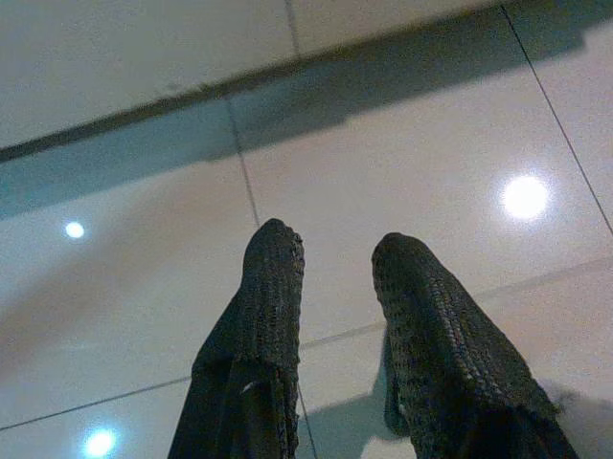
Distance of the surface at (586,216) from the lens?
64.6cm.
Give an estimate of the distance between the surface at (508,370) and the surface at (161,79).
73.6cm.
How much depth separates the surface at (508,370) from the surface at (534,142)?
62.1cm.
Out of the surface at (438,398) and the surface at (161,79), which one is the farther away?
The surface at (161,79).
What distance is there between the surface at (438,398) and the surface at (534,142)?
75.0cm.
